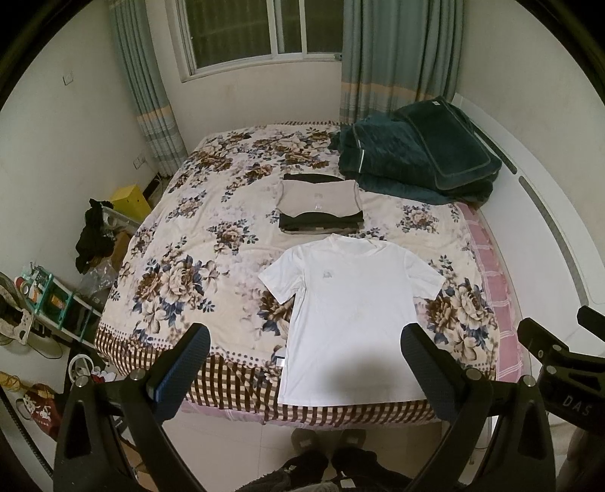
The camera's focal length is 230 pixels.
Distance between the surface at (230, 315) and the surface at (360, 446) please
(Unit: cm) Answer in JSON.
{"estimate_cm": 84.5}
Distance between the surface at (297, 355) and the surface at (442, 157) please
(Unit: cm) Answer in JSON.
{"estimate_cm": 108.2}
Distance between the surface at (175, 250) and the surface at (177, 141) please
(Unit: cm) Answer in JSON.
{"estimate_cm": 159.3}
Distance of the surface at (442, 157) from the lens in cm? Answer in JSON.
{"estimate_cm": 92.2}
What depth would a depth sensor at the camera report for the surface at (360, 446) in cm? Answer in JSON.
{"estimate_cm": 77.8}
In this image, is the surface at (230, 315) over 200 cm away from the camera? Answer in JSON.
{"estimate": false}
